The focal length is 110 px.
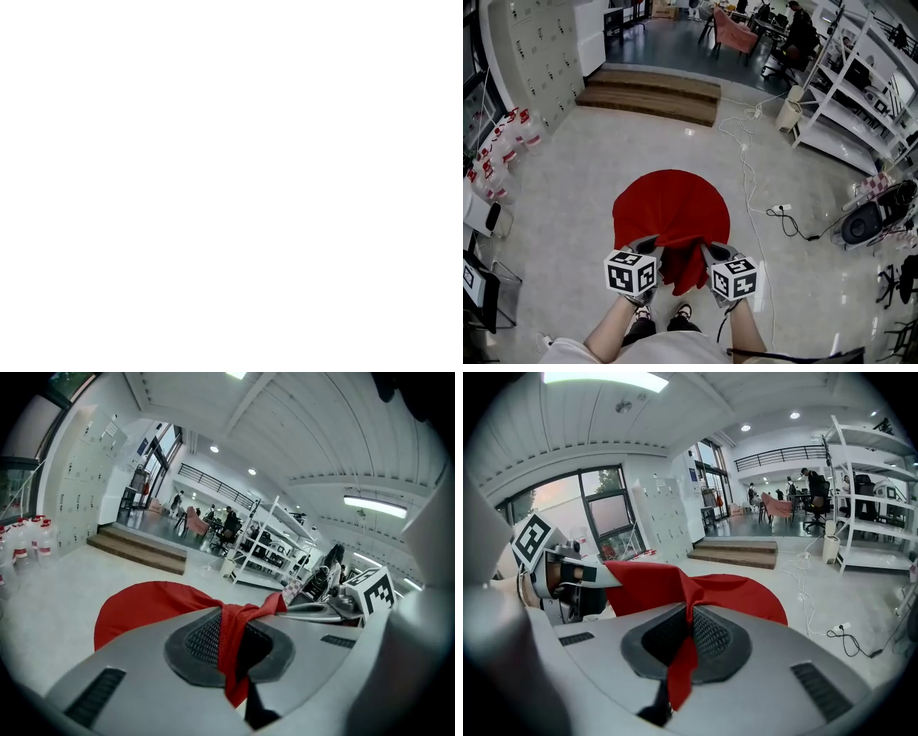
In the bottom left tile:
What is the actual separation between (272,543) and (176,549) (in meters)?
2.188

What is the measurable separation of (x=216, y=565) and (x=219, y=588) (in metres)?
0.763

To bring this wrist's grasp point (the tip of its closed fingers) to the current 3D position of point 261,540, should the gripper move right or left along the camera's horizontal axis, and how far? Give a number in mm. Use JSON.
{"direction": "right", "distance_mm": 1027}

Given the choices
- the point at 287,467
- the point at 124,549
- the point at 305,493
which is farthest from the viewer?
the point at 305,493

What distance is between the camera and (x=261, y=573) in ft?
10.207

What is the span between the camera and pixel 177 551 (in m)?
2.031

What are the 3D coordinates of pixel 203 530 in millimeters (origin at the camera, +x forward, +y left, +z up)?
(2890, 546, 692)

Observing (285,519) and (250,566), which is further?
(250,566)

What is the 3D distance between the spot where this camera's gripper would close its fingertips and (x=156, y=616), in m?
0.335

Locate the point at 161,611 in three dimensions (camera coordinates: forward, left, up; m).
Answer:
(0.328, 0.220, -0.199)

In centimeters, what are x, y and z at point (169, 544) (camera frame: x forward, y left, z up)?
(208.7, 113.6, 24.0)

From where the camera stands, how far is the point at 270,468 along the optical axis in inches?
77.95

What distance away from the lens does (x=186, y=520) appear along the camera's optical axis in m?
2.731

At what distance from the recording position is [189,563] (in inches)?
87.17

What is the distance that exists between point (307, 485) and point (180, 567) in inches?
122.61

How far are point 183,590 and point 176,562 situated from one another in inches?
58.57

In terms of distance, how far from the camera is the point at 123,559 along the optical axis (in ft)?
4.193

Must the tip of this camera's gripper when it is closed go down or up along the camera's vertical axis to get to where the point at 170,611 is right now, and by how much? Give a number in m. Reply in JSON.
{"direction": "down", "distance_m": 0.152}

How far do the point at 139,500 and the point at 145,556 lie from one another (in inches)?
149.19

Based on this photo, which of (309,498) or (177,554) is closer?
(177,554)

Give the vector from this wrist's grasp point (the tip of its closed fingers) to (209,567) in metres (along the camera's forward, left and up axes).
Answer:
(2.249, 0.321, -0.215)

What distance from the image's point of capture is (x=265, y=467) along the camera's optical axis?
195.8 cm

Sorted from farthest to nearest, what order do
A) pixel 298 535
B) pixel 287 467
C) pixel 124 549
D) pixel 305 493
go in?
1. pixel 298 535
2. pixel 305 493
3. pixel 287 467
4. pixel 124 549

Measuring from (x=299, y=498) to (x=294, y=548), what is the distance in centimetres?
153.2

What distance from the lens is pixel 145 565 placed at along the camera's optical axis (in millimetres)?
1458

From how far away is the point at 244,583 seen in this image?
2507 millimetres
